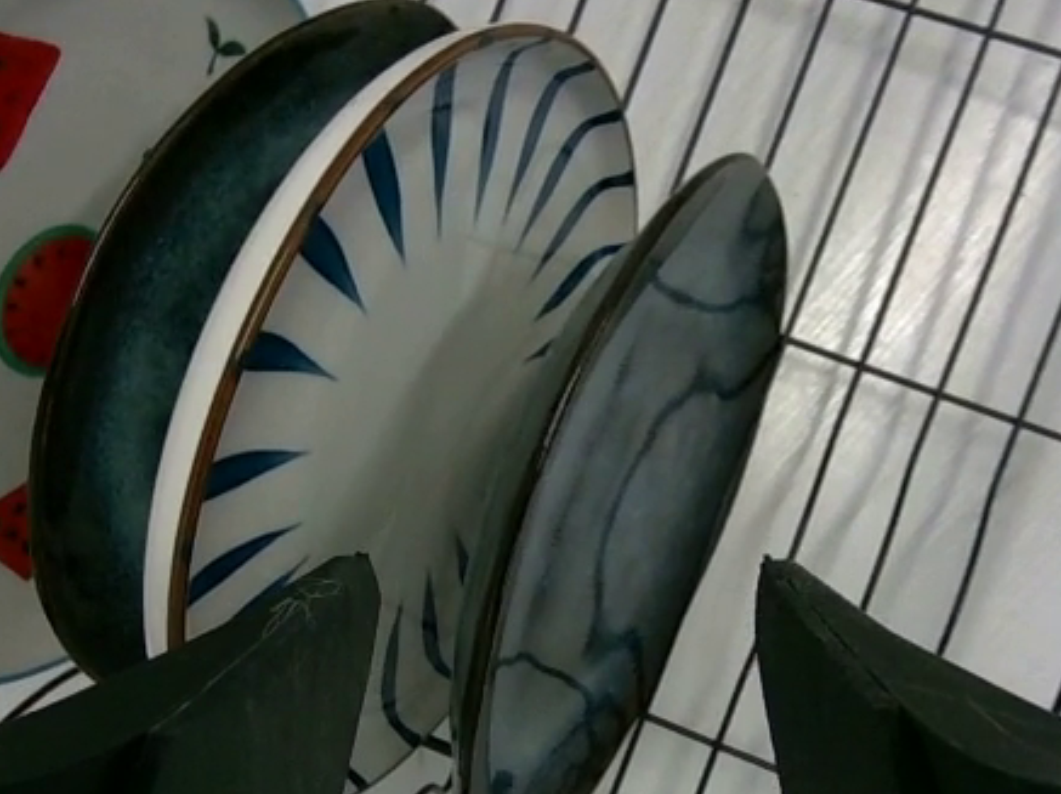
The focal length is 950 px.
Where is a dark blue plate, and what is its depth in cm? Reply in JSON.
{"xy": [171, 239], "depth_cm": 18.9}
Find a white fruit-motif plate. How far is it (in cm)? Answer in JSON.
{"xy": [10, 47], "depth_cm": 20.3}
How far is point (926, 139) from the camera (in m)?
0.330
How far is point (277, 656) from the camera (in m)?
0.108
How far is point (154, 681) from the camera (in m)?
0.094
